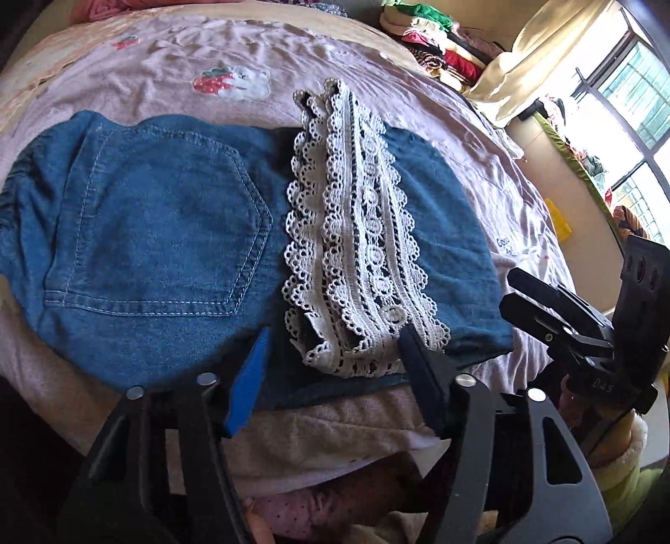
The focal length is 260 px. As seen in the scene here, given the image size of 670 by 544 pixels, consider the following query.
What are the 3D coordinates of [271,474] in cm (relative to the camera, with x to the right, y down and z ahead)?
(-3.9, 13.0, 11.9)

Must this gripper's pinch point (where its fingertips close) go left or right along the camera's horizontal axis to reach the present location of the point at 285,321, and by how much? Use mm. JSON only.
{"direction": "left", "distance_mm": 23}

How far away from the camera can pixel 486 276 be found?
18.5 cm

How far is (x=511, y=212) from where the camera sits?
0.323 metres

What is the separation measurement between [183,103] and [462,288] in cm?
28.7

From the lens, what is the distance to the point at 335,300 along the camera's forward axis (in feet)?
0.413

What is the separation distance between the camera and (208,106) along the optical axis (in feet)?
0.588

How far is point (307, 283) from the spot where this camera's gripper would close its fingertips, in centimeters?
3.0

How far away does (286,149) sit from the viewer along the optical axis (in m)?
0.153

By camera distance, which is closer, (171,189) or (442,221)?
(171,189)

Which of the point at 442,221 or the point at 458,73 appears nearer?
the point at 442,221

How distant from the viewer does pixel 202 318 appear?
0.100 m

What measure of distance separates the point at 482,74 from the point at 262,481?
2127 mm

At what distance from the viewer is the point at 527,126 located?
129.7cm

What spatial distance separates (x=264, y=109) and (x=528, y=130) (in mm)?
2047

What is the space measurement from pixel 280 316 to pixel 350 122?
0.136 metres

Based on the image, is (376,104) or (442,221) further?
(376,104)

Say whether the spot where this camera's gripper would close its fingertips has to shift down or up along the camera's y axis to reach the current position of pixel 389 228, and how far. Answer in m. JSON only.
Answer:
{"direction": "up", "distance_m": 0.059}

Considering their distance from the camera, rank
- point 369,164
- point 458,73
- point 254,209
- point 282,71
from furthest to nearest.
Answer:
point 458,73
point 282,71
point 369,164
point 254,209

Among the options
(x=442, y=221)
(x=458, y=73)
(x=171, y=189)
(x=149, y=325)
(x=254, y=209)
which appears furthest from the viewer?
(x=458, y=73)

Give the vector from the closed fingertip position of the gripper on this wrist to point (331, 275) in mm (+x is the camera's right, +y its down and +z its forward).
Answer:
(-1, -31, 2)

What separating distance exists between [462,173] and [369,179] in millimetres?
204

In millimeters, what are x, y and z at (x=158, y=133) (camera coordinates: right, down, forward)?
(-95, -73, 102)

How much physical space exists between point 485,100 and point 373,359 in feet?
6.197

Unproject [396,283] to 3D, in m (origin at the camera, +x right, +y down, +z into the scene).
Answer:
(0.036, 0.009, 0.147)

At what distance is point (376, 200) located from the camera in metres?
0.161

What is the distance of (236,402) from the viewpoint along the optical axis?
0.228ft
